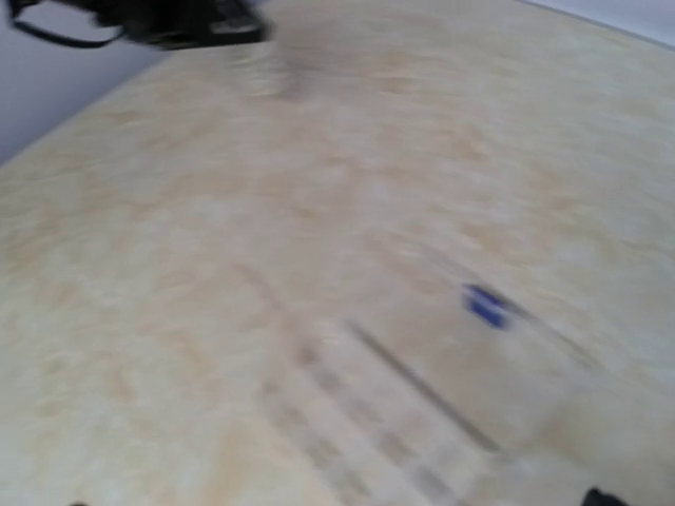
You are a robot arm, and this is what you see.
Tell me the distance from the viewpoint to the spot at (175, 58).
~66.1 cm

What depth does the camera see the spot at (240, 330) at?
~33.9 cm

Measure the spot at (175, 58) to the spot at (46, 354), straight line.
~43.8 cm

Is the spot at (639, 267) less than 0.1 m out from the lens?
No

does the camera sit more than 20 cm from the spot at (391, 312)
Yes

